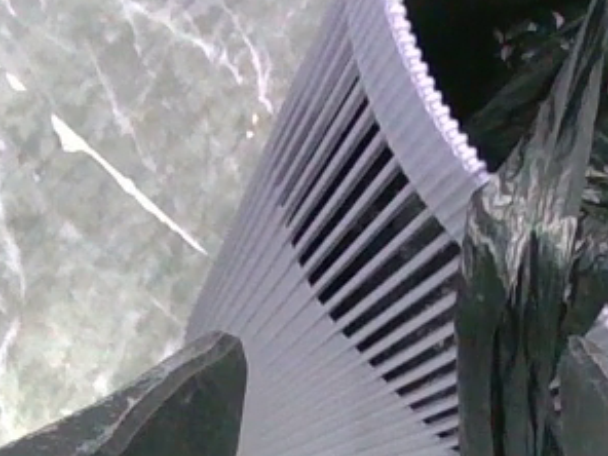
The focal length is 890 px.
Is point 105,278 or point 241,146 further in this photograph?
point 241,146

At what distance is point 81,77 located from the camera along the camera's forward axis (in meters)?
0.474

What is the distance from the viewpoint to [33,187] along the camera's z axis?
44.4cm

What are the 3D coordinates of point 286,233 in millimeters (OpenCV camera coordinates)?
(-4, 2, 255)

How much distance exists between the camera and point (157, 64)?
0.490 meters

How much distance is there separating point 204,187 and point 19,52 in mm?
112

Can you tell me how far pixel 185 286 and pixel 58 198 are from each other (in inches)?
2.88

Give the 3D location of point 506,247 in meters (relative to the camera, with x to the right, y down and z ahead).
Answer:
(0.036, 0.003, 0.152)

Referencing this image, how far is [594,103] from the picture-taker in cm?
15.6

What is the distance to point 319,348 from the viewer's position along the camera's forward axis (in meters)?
0.266

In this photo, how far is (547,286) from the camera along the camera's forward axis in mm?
148

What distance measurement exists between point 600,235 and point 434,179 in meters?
0.034

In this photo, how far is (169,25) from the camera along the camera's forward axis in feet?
1.648

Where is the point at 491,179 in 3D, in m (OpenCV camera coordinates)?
(0.034, -0.009, 0.157)

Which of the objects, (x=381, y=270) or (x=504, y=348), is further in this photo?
(x=381, y=270)

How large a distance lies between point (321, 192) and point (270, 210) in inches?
1.92

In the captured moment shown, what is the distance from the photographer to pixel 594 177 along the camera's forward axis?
0.151m

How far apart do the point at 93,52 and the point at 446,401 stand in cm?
32.2

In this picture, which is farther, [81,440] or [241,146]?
[241,146]

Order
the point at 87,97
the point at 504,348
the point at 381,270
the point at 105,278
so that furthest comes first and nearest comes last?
the point at 87,97, the point at 105,278, the point at 381,270, the point at 504,348

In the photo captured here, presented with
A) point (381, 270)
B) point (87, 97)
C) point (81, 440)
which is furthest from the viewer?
point (87, 97)

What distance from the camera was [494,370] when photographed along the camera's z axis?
159 mm

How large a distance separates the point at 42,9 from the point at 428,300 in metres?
0.345
